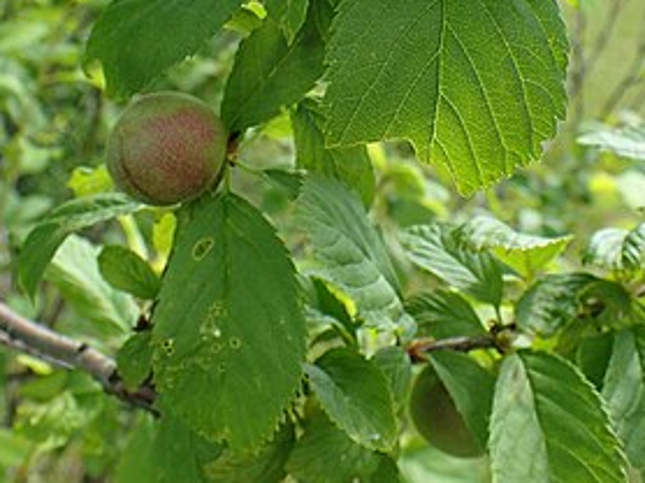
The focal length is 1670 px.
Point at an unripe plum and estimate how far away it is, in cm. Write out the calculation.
Location: (165, 149)
Edges: (107, 166), (226, 133)
Span in pixels = sqrt((226 - 107)^2 + (166 - 133)^2) = 123 px
Actual span: about 2.4 cm
Distance from the camera = focal length * actual span / span in pixels = 1670 * 2.4 / 123 = 32.6 cm
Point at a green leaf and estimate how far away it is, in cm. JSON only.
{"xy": [446, 49], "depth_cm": 29.4}
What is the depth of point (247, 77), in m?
0.33
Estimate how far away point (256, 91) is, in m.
0.33
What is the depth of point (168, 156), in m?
0.32
